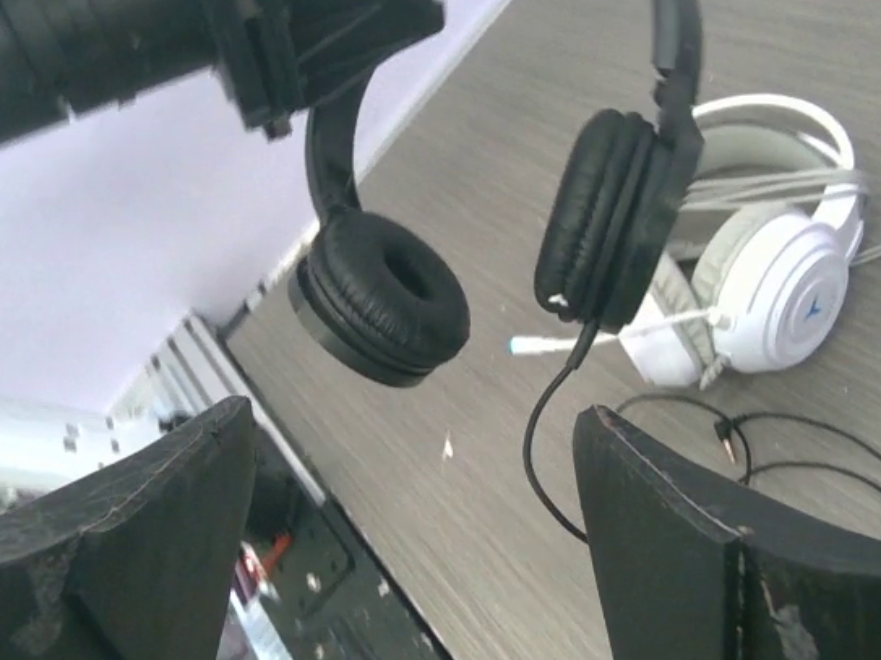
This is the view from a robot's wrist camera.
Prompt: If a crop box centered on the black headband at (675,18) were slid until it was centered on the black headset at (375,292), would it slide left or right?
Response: left

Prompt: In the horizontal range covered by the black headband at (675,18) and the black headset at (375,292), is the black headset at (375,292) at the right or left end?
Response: left

